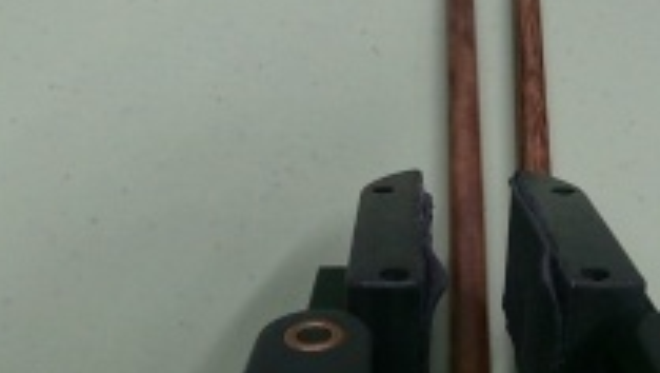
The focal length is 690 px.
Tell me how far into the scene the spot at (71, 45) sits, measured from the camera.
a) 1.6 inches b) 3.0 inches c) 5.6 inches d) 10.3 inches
c
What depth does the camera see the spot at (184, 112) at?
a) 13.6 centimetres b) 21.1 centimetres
a
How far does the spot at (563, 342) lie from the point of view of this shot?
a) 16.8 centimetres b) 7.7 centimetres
b
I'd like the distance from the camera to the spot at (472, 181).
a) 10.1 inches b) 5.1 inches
b
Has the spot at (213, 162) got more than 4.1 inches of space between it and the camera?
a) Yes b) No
a
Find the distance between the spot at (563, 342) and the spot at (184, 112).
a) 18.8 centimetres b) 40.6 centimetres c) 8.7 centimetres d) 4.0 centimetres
c
